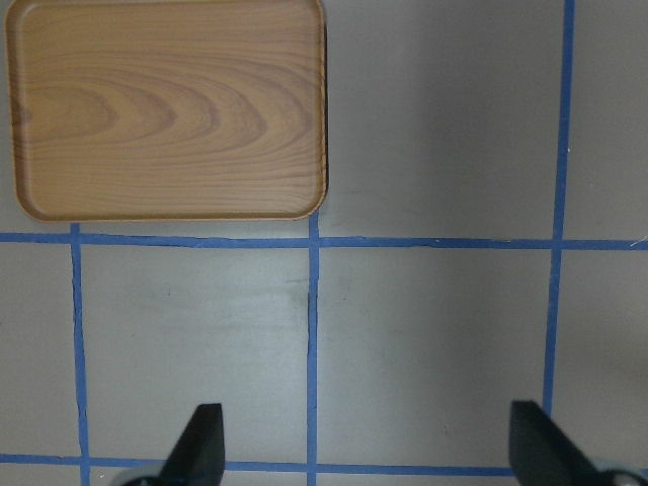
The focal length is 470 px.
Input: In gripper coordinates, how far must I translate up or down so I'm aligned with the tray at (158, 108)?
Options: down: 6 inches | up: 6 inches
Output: up: 6 inches
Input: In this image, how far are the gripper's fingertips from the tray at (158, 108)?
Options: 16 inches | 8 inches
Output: 16 inches
